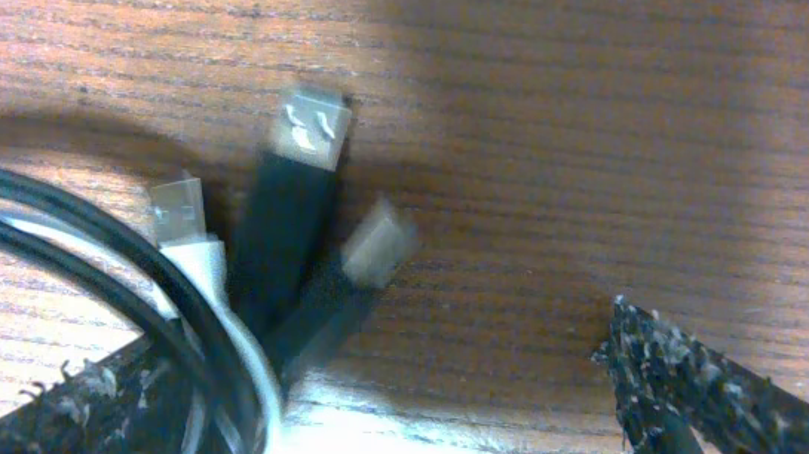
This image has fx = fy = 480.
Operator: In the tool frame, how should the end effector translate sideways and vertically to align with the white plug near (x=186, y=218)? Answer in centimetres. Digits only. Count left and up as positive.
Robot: 4, 3
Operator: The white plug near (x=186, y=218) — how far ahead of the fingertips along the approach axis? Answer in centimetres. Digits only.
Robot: 1
